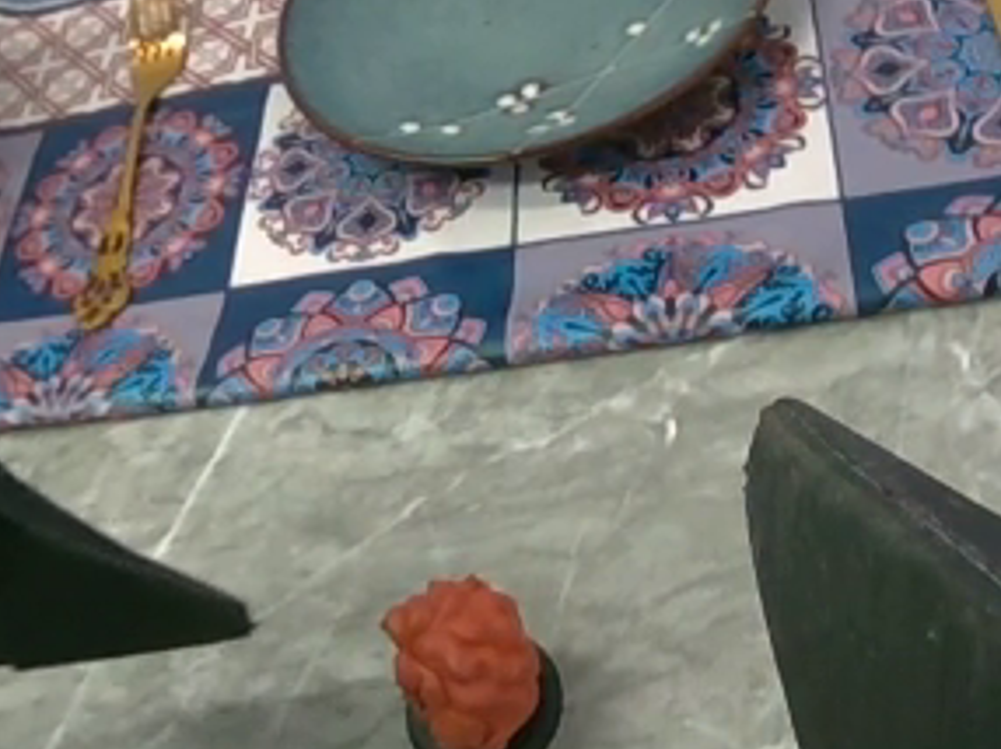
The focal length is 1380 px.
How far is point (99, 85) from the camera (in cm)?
65.7
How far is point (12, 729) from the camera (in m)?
0.451
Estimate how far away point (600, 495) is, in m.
0.433
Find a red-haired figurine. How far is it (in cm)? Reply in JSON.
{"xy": [484, 701], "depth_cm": 35.4}
